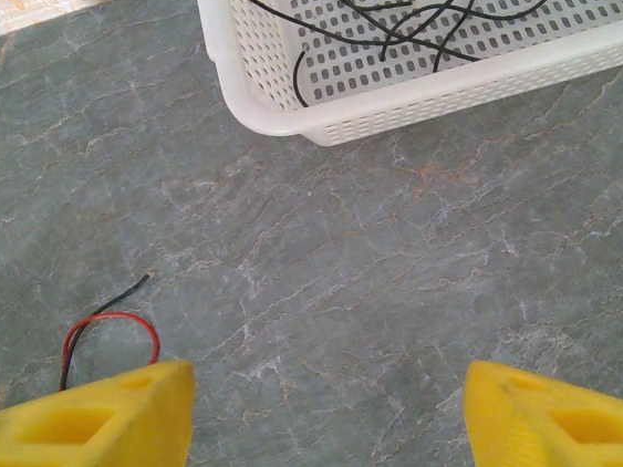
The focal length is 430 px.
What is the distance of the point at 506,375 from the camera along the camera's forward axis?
3.19 inches

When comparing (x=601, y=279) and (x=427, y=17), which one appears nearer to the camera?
(x=601, y=279)

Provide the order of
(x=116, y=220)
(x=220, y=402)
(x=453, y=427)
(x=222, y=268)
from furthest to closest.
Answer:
(x=116, y=220) > (x=222, y=268) > (x=220, y=402) > (x=453, y=427)

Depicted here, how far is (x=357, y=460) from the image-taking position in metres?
0.279

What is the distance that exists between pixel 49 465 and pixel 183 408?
0.103 ft

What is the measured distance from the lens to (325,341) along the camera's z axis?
30.1 cm

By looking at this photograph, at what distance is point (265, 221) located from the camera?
0.331 m

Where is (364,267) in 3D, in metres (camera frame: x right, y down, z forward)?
(0.038, 0.024, 0.308)

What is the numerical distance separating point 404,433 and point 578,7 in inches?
13.40

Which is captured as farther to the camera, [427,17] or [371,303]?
[427,17]

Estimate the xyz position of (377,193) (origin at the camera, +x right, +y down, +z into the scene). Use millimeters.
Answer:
(49, -30, 320)

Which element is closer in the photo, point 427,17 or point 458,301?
point 458,301

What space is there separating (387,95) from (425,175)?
4.29 inches

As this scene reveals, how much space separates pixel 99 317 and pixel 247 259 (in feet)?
0.401

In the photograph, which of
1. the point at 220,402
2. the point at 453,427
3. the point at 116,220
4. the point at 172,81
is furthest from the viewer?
the point at 172,81

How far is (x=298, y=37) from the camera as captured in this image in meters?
0.359

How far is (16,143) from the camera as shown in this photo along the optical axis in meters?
0.395

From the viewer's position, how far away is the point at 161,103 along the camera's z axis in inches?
14.82

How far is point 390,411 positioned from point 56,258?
0.284 m

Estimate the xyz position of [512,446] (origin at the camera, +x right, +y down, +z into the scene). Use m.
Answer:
(0.033, 0.035, 0.071)

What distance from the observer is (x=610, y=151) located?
0.295 m

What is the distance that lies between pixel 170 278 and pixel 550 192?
285mm

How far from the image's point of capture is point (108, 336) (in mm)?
331
